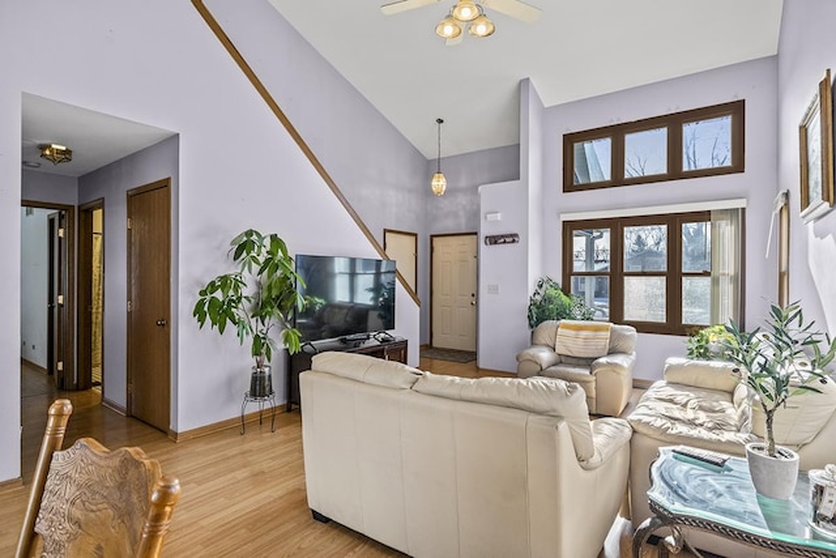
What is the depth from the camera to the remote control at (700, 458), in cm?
181.9
